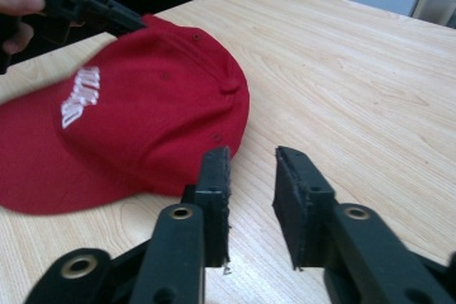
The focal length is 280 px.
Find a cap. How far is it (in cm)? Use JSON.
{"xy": [105, 137], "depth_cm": 19.4}
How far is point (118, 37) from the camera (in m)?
0.265
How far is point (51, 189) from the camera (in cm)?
22.2
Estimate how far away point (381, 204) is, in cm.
20.2
